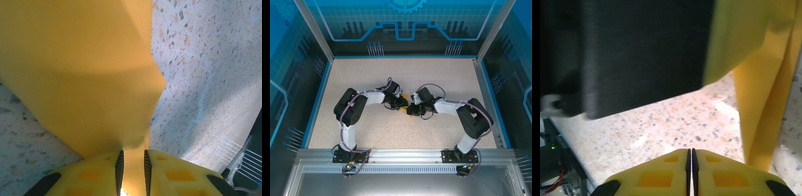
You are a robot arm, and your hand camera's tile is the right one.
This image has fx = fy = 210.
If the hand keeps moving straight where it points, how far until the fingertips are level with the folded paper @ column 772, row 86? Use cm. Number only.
1.6
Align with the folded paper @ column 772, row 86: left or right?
right
